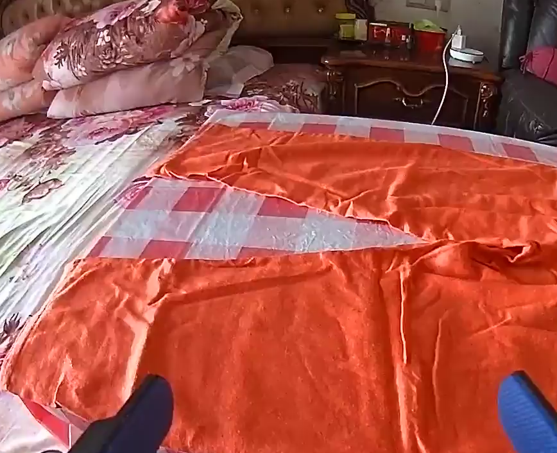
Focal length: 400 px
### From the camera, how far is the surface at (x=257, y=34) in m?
1.528 m

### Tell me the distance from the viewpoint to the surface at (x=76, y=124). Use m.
1.250 m

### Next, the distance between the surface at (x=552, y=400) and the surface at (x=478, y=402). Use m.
0.069 m

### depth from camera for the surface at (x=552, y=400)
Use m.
0.240 m

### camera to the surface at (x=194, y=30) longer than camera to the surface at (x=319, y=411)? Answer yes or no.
yes

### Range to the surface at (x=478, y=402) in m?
0.254 m

